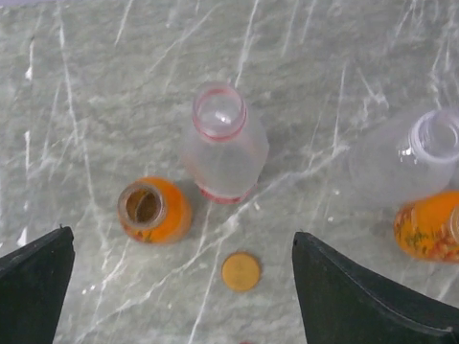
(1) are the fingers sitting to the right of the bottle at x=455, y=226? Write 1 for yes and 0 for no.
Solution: 0
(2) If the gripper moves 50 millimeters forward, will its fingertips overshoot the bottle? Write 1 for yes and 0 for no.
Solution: 0
